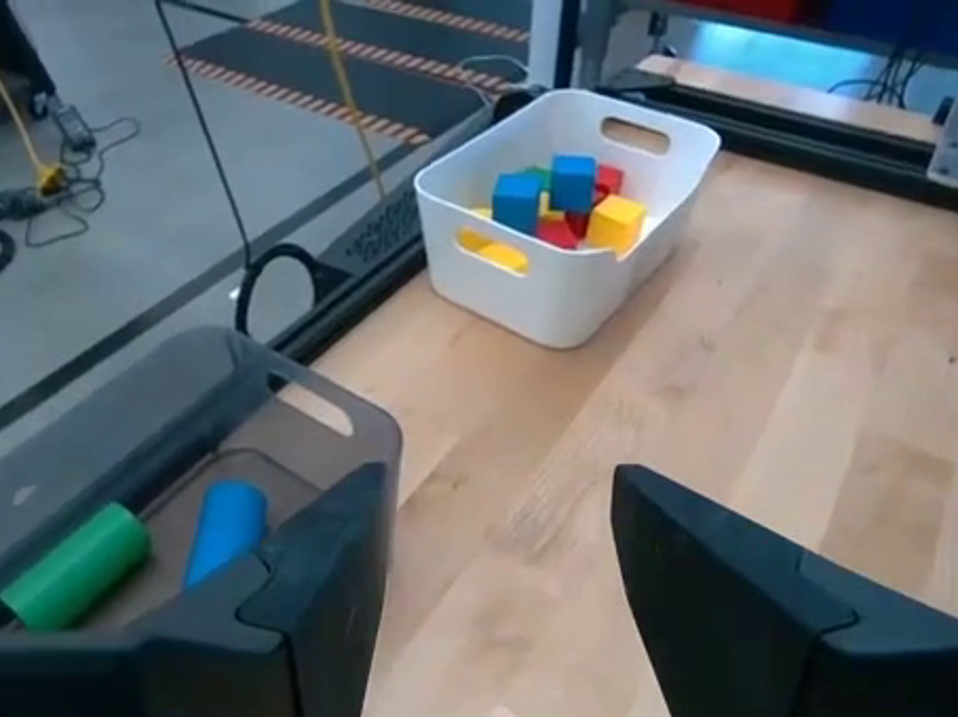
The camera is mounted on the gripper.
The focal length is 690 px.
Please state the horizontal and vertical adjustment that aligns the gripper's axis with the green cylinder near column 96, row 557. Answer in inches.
The gripper should go 6.5 in to the left and 4.8 in down.
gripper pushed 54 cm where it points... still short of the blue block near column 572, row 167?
no
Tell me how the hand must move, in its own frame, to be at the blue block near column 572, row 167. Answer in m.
Measured from the fingertips in the end effector's frame, the blue block near column 572, row 167 lies 0.083 m to the right, 0.037 m up and 0.401 m forward.
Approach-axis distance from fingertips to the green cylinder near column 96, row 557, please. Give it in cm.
About 16.6 cm along the axis.
